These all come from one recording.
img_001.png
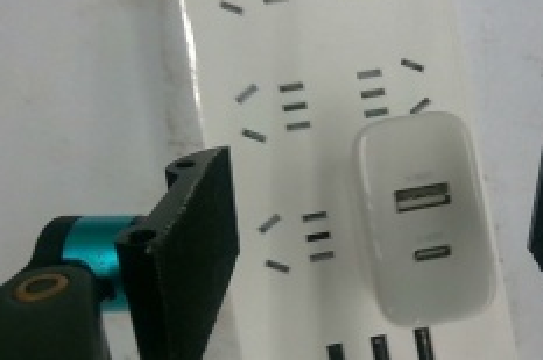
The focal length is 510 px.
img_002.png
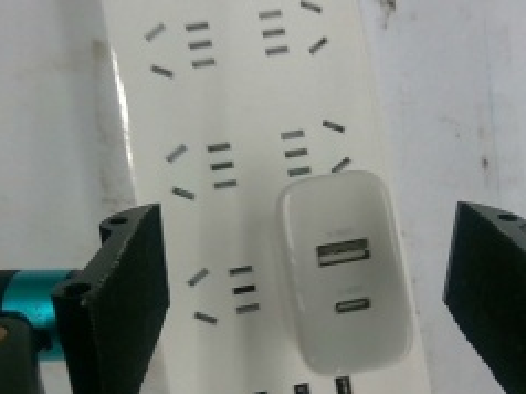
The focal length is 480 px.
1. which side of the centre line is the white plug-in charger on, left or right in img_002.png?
right
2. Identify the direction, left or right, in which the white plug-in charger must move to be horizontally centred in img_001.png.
left
